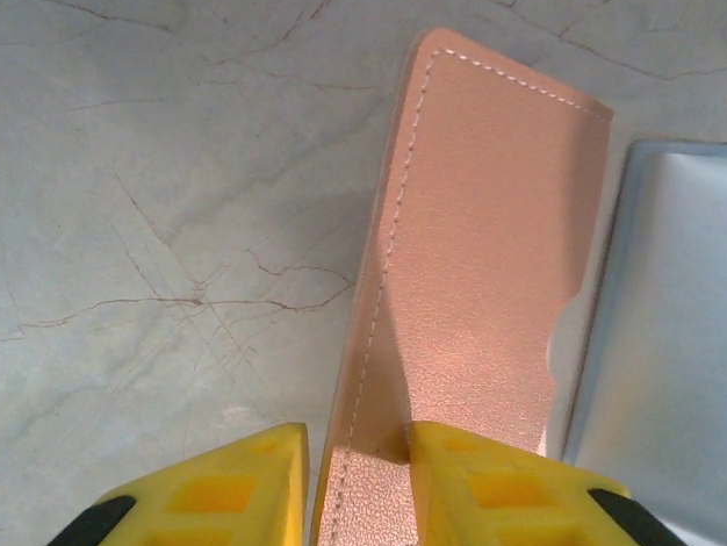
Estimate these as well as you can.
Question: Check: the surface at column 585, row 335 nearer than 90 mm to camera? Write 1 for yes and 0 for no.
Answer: 0

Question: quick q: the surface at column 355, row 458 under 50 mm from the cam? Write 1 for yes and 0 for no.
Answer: 0

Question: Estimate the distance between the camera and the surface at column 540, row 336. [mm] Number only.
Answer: 120

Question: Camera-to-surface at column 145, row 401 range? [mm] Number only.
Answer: 121

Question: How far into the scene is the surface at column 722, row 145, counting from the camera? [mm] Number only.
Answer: 119

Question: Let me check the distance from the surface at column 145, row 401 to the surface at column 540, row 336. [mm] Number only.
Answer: 107

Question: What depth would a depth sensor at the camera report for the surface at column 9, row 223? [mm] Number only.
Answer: 113

